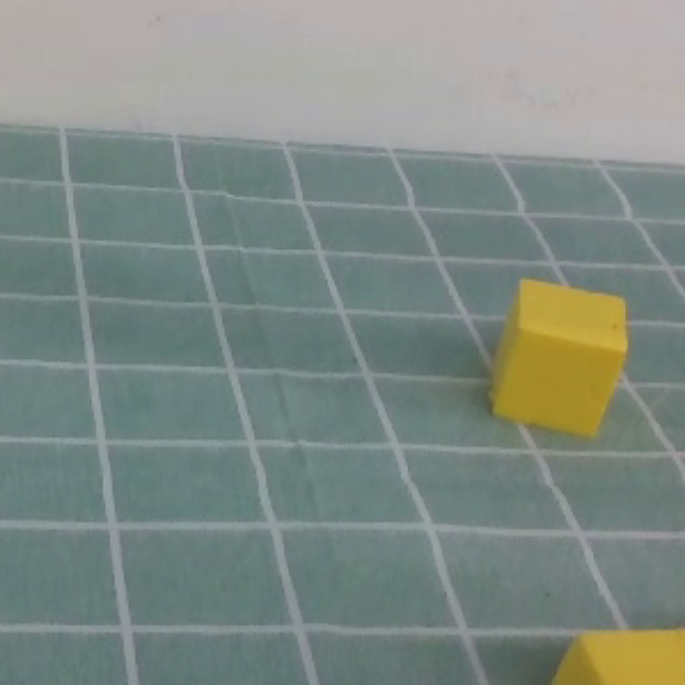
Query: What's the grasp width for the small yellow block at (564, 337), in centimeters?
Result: 4.0
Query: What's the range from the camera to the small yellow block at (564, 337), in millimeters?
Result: 462
